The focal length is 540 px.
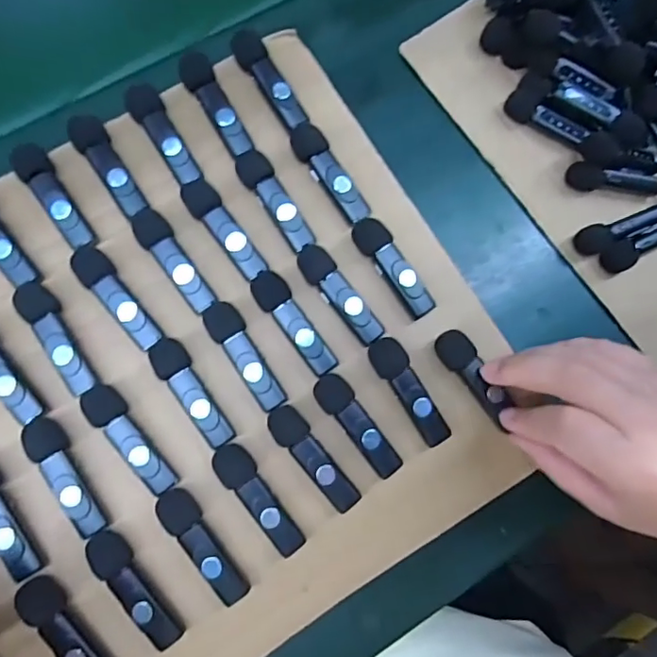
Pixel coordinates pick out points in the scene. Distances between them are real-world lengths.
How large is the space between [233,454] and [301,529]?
0.055 metres

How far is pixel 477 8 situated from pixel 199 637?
441 millimetres

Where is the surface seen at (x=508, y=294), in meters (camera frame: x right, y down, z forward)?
(0.125, -0.023, 0.377)

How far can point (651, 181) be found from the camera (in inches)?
14.63

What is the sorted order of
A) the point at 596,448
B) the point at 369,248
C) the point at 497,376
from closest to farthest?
the point at 596,448 → the point at 497,376 → the point at 369,248

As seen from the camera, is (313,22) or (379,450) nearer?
(379,450)

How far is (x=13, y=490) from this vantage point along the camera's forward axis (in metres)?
0.285

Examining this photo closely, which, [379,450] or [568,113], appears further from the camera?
[568,113]

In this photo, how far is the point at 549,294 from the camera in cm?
37.6

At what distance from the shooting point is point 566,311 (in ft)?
1.228

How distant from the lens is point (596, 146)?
365 millimetres

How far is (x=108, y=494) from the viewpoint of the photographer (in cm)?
29.0

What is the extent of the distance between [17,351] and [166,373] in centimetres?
8.5

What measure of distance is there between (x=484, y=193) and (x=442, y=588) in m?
0.261

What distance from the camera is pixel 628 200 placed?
0.381 metres

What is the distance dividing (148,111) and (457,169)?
208 millimetres

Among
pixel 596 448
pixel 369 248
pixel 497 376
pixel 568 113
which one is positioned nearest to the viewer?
pixel 596 448

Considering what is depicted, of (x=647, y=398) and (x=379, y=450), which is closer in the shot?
(x=647, y=398)

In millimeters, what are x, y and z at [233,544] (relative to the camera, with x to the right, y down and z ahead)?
(-51, 116, 295)

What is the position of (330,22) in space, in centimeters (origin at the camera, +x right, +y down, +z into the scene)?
(0.2, -22.1, 38.9)

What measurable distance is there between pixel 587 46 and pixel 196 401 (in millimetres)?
340

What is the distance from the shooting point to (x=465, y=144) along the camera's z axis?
384mm

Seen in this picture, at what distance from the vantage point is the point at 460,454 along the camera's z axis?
0.308 meters
